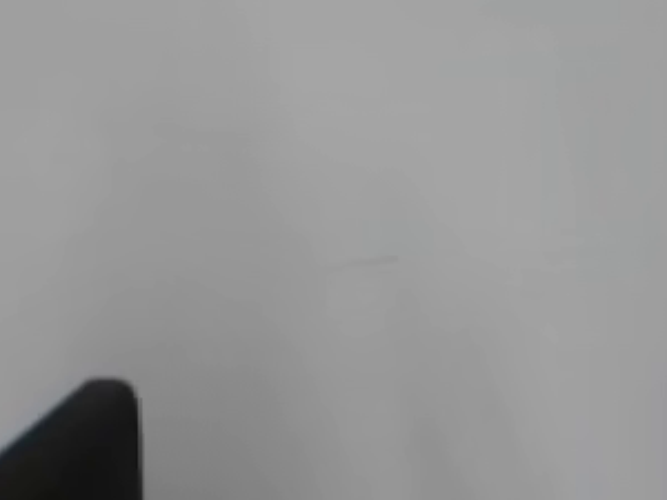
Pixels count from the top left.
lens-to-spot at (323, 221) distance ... 0.414 metres
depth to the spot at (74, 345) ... 0.397 metres
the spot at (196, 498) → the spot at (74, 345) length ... 0.075 metres
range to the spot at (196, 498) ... 0.360 metres
